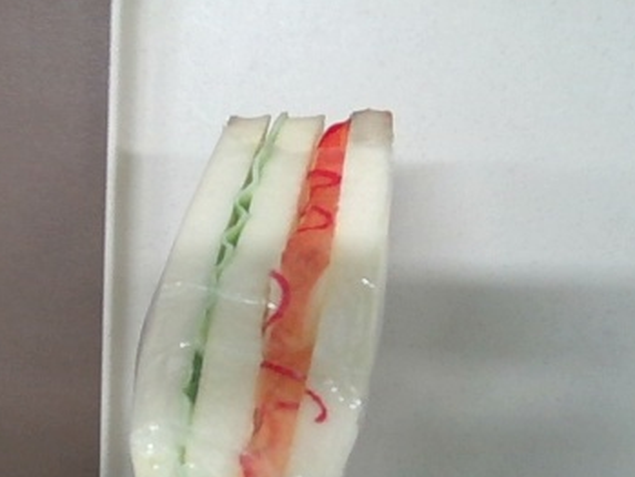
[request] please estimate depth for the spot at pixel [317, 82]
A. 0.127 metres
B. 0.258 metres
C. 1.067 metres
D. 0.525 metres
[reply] B
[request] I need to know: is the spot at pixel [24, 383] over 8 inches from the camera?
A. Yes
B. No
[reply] A
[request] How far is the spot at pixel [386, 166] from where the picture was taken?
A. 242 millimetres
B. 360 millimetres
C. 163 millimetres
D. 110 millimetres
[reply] C
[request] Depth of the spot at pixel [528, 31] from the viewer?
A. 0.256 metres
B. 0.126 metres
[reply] A
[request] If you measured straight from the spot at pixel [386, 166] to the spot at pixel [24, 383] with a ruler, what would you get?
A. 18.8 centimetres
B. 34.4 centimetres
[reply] A
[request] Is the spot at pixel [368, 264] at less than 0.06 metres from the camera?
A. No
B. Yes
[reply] A
